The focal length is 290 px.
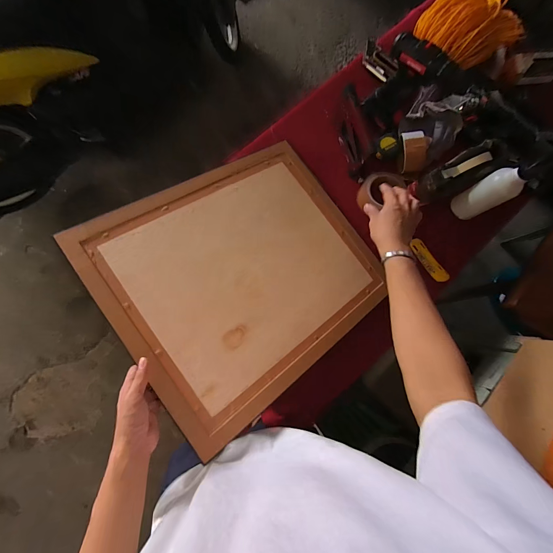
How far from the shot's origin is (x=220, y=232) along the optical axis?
60.3cm

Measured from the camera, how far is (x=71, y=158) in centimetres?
129.7

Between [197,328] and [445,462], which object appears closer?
[445,462]

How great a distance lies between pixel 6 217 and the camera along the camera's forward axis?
138.0 centimetres

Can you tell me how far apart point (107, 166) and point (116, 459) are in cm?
146.4

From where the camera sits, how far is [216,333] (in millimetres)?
545

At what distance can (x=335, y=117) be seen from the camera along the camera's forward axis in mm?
744

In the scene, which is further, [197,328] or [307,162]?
[307,162]

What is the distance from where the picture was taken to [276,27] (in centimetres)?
155.3

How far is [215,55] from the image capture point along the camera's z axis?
138.7 centimetres

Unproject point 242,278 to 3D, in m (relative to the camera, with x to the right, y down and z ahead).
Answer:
(-0.070, 0.004, 0.596)

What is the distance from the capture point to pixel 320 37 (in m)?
1.643

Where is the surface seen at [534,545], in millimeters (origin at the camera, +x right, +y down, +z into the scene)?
(173, 181, 198)

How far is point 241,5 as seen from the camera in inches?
63.06

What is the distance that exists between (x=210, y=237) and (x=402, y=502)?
1.647 ft

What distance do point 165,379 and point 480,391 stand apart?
30.23 inches

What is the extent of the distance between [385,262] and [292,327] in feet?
0.733

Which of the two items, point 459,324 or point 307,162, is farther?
point 459,324

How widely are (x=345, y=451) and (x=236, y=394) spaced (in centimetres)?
20.6

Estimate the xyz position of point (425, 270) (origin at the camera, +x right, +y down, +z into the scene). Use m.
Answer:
(0.370, -0.016, 0.723)

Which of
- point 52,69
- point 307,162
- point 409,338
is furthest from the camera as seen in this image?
point 52,69

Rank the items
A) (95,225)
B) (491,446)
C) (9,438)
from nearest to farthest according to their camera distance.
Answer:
(491,446)
(95,225)
(9,438)

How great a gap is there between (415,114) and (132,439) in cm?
92.6
